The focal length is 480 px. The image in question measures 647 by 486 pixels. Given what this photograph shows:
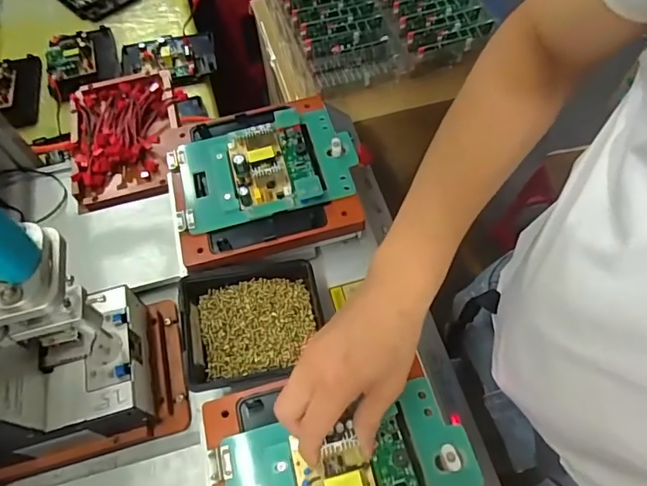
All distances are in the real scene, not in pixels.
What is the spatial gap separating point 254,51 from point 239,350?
1.816m

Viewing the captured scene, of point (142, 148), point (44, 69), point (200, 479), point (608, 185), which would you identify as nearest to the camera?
point (608, 185)

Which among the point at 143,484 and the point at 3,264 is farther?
the point at 143,484

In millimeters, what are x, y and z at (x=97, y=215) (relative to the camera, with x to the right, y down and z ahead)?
(-276, -34, 585)

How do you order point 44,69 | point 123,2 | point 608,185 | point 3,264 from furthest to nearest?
point 123,2
point 44,69
point 608,185
point 3,264

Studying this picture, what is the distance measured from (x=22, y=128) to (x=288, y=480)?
83.0cm

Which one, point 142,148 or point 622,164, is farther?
point 142,148

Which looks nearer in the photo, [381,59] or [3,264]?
[3,264]

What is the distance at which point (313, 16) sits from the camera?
0.881 m

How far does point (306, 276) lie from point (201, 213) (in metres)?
0.135

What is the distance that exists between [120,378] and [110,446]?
0.272 ft

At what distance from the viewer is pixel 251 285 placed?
50.7cm

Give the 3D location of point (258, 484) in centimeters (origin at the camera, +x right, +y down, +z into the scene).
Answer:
(-5.3, 19.7, 38.9)

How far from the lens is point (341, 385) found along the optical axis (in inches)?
13.49

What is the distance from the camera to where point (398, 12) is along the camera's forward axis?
0.878 meters

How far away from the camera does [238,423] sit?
41.6cm

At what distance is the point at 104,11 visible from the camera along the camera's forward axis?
1.045 metres

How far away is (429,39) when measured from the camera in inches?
32.83

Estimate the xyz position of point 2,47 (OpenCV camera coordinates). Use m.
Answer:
(-0.695, -0.424, 1.036)

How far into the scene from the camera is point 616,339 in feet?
0.989

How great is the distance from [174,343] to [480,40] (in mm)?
705

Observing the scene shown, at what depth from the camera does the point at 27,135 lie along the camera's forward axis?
0.861 metres

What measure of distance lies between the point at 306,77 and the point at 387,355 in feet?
1.984
